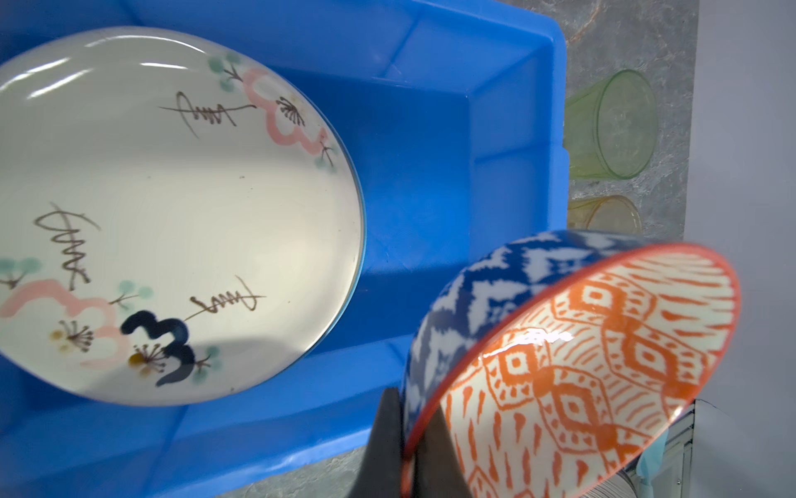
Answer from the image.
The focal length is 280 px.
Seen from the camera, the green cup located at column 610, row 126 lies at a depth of 0.230 m.
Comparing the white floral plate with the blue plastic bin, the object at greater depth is the blue plastic bin.
